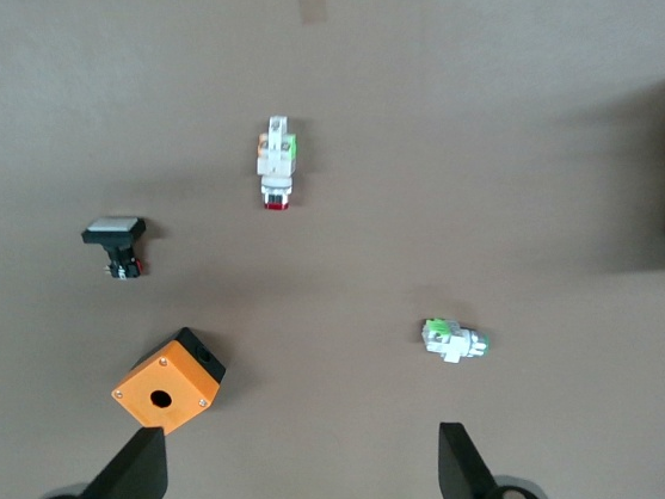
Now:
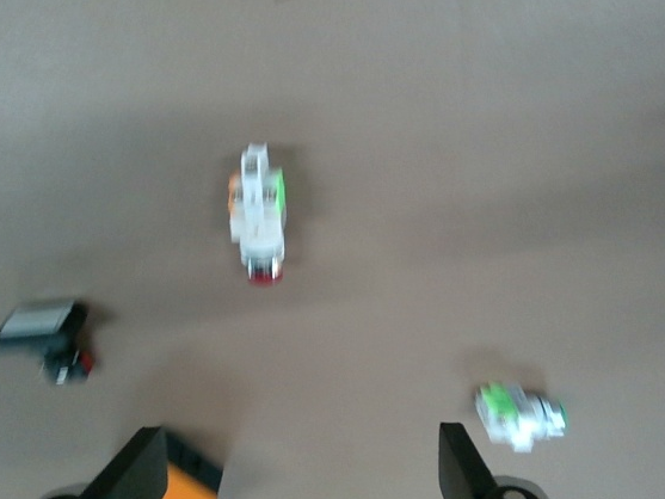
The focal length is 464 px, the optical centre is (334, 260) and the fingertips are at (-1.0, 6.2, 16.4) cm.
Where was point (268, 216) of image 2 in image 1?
[283, 159]
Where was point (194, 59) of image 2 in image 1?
[246, 56]
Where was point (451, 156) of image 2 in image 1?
[411, 137]
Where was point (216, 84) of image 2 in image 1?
[258, 73]
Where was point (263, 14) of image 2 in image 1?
[294, 32]
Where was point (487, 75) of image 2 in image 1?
[437, 84]
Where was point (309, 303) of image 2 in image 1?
[305, 233]
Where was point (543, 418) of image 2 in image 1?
[469, 340]
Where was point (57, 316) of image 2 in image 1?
[127, 223]
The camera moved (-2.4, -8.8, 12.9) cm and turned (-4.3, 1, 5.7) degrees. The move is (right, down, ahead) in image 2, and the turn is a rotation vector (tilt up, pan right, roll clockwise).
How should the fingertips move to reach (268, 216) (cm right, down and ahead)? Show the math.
Same point in image 1: (283, 159)
Lens distortion: small
Corrected for the turn = (283, 159) rotated by (4.3, -1, -5.7) degrees = (262, 128)
Parallax in y = 128 - 216 = -88 px
Pixels from centre = 128 - 260 = -132 px
Depth = (focal length · move down - pixels from centre · move ahead) / parallax = (464 · (-8.8) - (-132) · 12.9) / (-88) = (-4083.2 - (-1702.8)) / (-88) = -2380.4 / (-88) = 27.1 cm
Right of the camera = (x - centre x) · depth / focal length = (268 - 334) · 27.1 / 464 = -3.9 cm
Down from the camera = (y - centre y) · depth / focal length = (216 - 260) · 27.1 / 464 = -2.6 cm
From the fingertips = (right, down, depth) - fingertips = (-3.9, -2.6, 27.1) - (-1.0, 6.2, 16.4) = (-2.9, -8.8, 10.7) cm
Between the fingers? no
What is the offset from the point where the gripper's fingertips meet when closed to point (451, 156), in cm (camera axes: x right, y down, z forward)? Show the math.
Same point in image 1: (411, 137)
Lens distortion: small
Corrected for the turn = (411, 137) rotated by (4.3, -1, -5.7) degrees = (390, 92)
Parallax in y = 92 - 156 = -64 px
Pixels from centre = 92 - 260 = -168 px
Depth = (focal length · move down - pixels from centre · move ahead) / parallax = (464 · (-8.8) - (-168) · 12.9) / (-64) = (-4083.2 - (-2167.2)) / (-64) = -1916 / (-64) = 29.9 cm
Right of the camera = (x - centre x) · depth / focal length = (451 - 334) · 29.9 / 464 = 7.5 cm
Down from the camera = (y - centre y) · depth / focal length = (156 - 260) · 29.9 / 464 = -6.7 cm
From the fingertips = (right, down, depth) - fingertips = (7.5, -6.7, 29.9) - (-1.0, 6.2, 16.4) = (8.5, -12.9, 13.5) cm
Between the fingers? no
